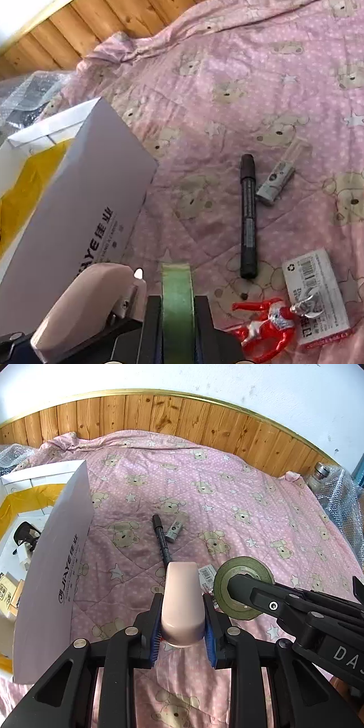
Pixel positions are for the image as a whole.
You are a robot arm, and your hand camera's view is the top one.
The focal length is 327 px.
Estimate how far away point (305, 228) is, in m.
0.263
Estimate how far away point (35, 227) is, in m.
0.266
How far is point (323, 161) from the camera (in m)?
0.289
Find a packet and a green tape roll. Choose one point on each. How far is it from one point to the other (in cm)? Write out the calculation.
Packet: pixel (317, 299), depth ≈ 21.2 cm
Green tape roll: pixel (177, 320), depth ≈ 10.1 cm
Gap in the image plane ≈ 10.4 cm
Depth gap = 21.2 - 10.1 = 11.1 cm
Total distance = √(gap in the image plane² + depth gap²) = √(10.4² + 11.1²) = 15.2 cm
